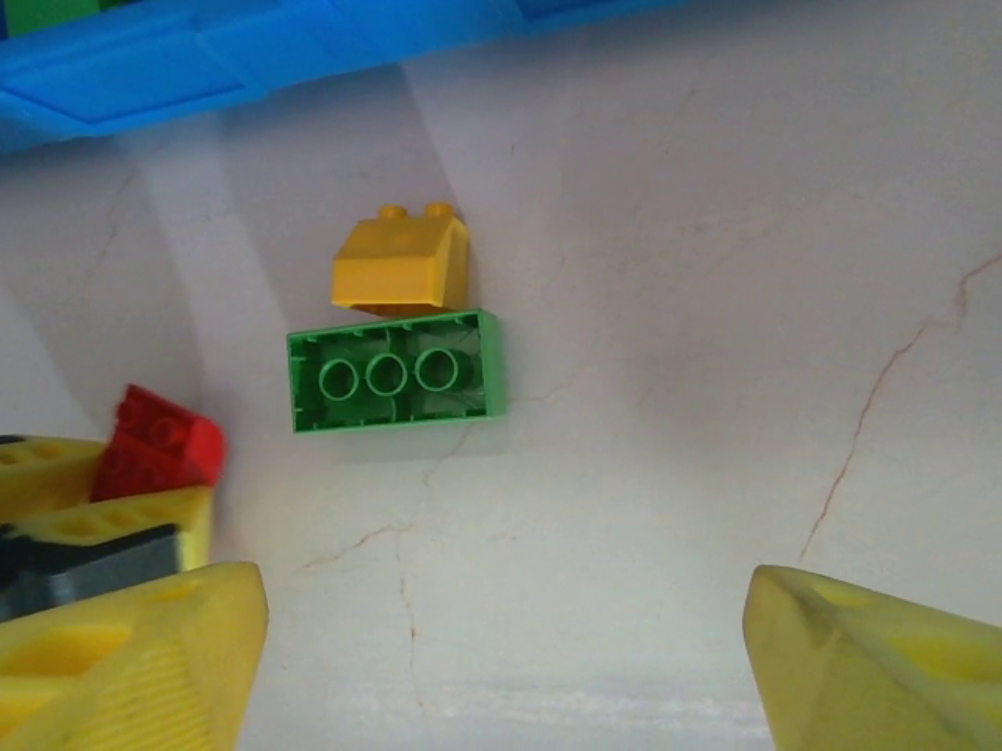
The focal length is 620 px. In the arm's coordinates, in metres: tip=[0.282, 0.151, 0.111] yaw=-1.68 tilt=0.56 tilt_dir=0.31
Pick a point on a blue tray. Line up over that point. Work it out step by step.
Blue tray: pixel (190, 71)
Spot straight below the gripper: (584, 498)
Gap right in the picture ~ -0.111 m
Gap up in the picture ~ 0.128 m
Picture right, in the arm's axes = (cos(yaw), sin(yaw)) = (cos(-1.68), sin(-1.68)) = (-0.109, -0.994)
Picture up, in the arm's axes = (-sin(yaw), cos(yaw)) = (0.994, -0.109)
Move = gap right * picture right + gap up * picture up = -0.111 * (-0.109, -0.994) + 0.128 * (0.994, -0.109) = (0.139, 0.096) m
Target = tip + move = (0.282, 0.151) + (0.139, 0.096) = (0.421, 0.247) m
Length of the move = sqrt(0.139**2 + 0.096**2) = 0.169 m
Lined up already (within 0.02 m)? 0.169 >= 0.02, so no
